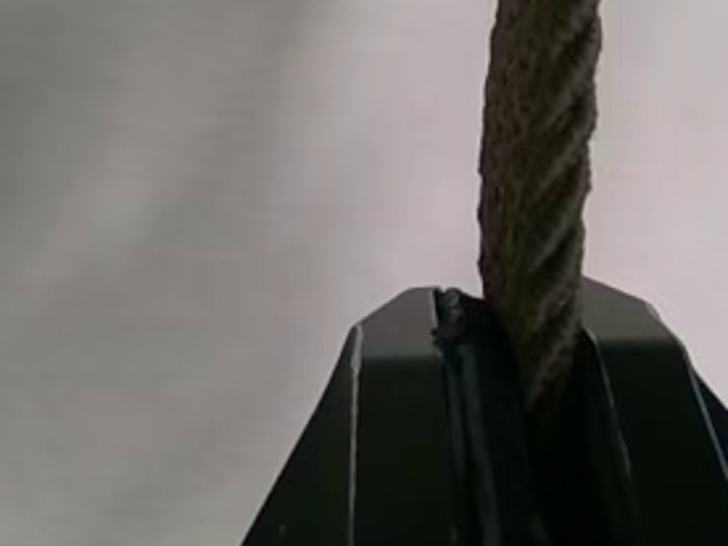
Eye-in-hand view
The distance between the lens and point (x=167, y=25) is 14.5 cm.
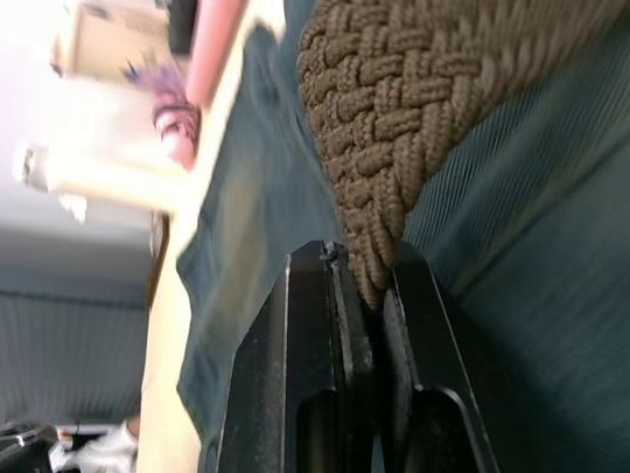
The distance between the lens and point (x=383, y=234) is 6.9 cm.
